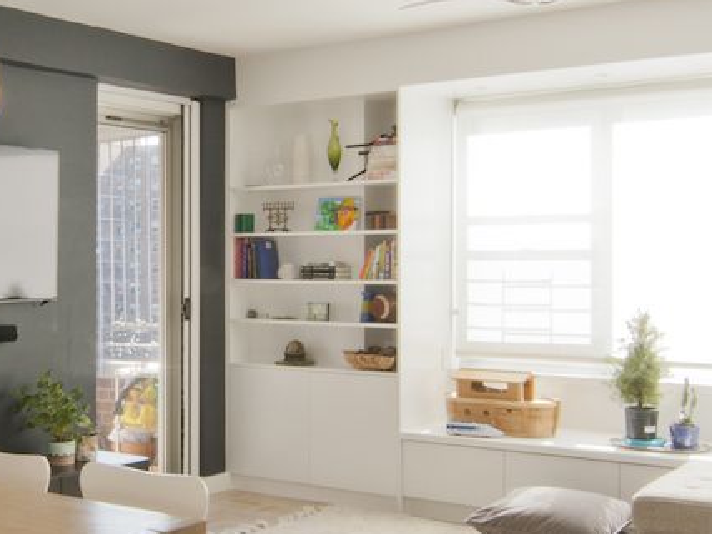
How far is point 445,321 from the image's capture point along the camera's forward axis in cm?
673

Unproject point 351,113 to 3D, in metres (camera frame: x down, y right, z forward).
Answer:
(-0.89, -0.04, 6.77)

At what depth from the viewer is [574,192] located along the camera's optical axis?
652cm

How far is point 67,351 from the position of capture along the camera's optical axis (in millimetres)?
5515

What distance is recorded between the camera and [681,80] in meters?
6.24

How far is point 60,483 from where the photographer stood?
16.8 feet

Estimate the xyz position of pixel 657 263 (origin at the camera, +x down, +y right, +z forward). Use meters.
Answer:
(-0.02, 1.54, 6.37)

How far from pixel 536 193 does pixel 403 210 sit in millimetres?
831

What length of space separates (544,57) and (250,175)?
76.4 inches

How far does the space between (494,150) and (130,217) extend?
2100 mm

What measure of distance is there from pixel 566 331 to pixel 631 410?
74 cm

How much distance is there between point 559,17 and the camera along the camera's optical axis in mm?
5765

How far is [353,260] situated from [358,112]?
86cm

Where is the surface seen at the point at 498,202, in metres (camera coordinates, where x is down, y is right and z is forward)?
(-0.37, 0.78, 6.72)

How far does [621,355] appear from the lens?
6.38 metres

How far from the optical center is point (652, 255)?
20.9 feet

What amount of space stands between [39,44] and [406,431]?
2783 mm

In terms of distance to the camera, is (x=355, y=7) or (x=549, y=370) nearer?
(x=355, y=7)

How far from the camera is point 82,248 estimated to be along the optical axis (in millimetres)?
5673
